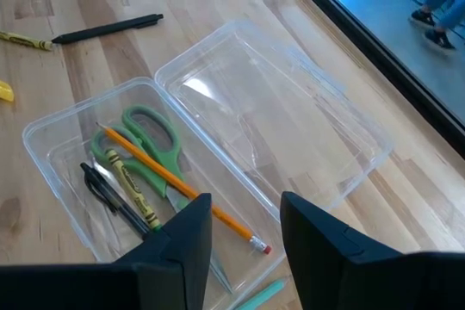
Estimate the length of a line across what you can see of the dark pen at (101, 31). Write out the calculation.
True span ≈ 14.5 cm
Edge pixels: (53, 42), (163, 17)
Span in pixels = √((163 - 53)² + (42 - 17)²) = 113 px
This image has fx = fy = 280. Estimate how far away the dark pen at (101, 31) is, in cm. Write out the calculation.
Depth = focal length × true span / span in pixels = 280 × 14.5 / 113 = 35.9 cm
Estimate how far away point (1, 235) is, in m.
0.21
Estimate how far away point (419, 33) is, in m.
2.31
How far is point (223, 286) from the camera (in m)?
0.22
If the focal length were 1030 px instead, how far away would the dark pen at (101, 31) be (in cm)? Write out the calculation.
Depth = focal length × true span / span in pixels = 1030 × 14.5 / 113 = 132.2 cm
